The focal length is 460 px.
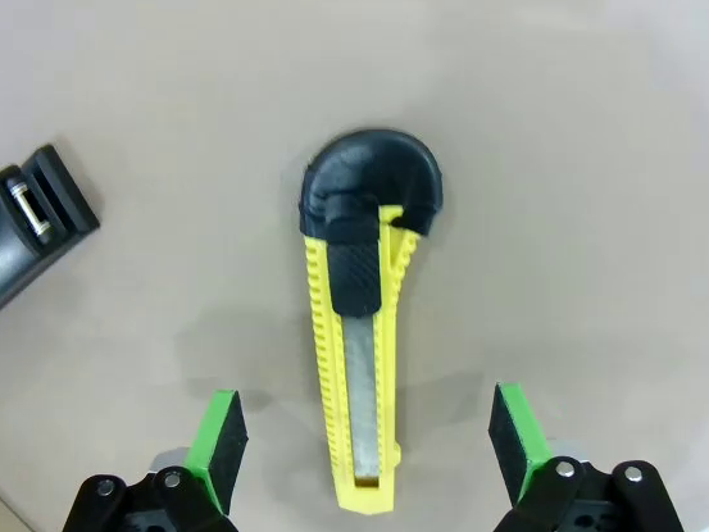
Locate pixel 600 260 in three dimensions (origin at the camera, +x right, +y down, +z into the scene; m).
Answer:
(0.080, -0.002, 0.138)

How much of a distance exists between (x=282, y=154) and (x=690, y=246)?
0.14 m

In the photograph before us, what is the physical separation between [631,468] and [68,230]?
0.16 metres

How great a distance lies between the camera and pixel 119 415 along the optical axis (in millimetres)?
167

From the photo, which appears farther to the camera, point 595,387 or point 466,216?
point 595,387

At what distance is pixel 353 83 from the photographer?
118 millimetres

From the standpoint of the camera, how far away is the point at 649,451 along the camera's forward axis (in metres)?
0.18

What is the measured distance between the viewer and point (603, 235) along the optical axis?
0.13m

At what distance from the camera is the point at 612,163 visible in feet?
0.41

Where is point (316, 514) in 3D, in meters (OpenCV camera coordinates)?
(-0.018, 0.112, 0.189)

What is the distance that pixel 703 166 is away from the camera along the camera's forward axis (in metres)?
0.12

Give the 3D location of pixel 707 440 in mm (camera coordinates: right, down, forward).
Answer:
(179, 89, 176)

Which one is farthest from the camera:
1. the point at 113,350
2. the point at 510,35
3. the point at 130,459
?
the point at 130,459

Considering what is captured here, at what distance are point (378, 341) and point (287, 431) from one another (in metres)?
0.06

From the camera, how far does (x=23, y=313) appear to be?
0.15 meters

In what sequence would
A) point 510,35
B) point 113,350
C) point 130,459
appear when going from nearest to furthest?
point 510,35 → point 113,350 → point 130,459

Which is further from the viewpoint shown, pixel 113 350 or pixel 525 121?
pixel 113 350

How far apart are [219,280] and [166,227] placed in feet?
0.08

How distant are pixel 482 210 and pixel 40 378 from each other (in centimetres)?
18.5

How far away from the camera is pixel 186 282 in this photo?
142 mm

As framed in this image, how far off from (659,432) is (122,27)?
0.26 metres

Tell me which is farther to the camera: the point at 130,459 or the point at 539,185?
the point at 130,459

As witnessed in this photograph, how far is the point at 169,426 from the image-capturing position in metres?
0.17
